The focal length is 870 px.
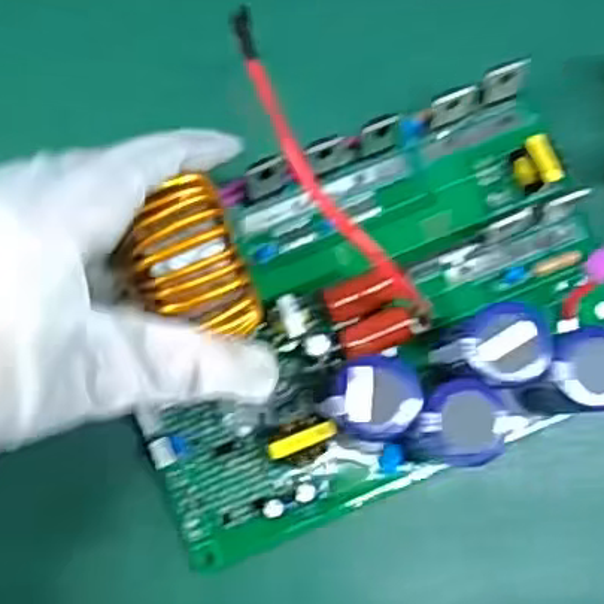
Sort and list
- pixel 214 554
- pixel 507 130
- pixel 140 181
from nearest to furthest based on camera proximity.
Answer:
1. pixel 140 181
2. pixel 214 554
3. pixel 507 130

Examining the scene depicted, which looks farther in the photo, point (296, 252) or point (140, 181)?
point (296, 252)

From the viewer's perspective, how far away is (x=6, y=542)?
1.107ft

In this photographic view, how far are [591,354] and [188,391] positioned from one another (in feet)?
0.45

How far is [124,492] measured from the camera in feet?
1.18

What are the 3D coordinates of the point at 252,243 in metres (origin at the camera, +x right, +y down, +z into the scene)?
(-0.020, -0.023, 0.352)

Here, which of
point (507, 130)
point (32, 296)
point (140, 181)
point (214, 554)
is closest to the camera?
point (32, 296)

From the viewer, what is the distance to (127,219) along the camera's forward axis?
27.6cm

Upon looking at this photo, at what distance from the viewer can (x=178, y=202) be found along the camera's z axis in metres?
0.29

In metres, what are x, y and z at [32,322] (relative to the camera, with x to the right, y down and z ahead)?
(-0.079, 0.006, 0.250)

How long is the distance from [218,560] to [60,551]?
0.07 metres

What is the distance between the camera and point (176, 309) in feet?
0.95

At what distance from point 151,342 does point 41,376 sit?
39mm

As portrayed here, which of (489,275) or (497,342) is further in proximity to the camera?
(489,275)

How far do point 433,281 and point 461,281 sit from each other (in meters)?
0.01

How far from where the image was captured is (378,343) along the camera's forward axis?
1.103 feet

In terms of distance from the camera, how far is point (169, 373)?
28.0 centimetres

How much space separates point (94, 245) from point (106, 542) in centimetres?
14.5

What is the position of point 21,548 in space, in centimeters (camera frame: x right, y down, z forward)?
(-11.2, 9.9, 34.0)

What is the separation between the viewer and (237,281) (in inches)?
11.62

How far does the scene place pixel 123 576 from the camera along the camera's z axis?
0.35m

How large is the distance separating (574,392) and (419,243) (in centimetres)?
9.0

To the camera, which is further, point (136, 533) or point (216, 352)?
point (136, 533)
